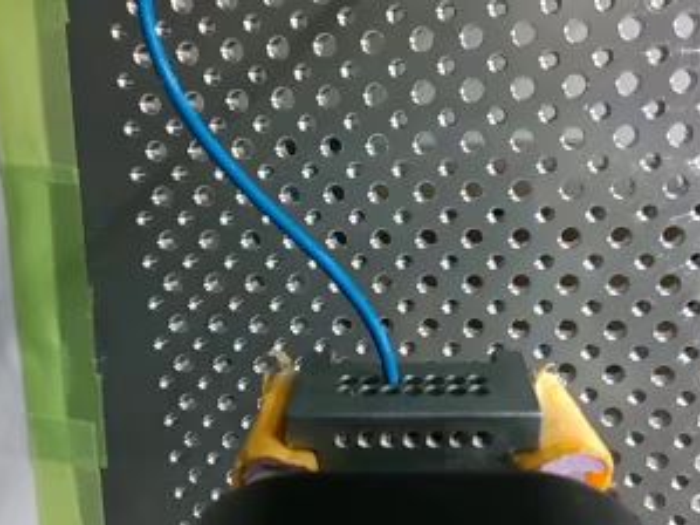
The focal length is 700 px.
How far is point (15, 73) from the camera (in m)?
0.317
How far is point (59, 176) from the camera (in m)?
0.326
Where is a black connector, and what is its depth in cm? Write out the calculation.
Pixel: (413, 406)
Edges: (286, 411), (539, 411)
Span in the image = 539 - 286 = 253 px
Real span ≈ 4.0 cm
Depth = focal length · real span / span in the image = 700 · 4.0 / 253 = 11.1 cm
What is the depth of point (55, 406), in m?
0.362
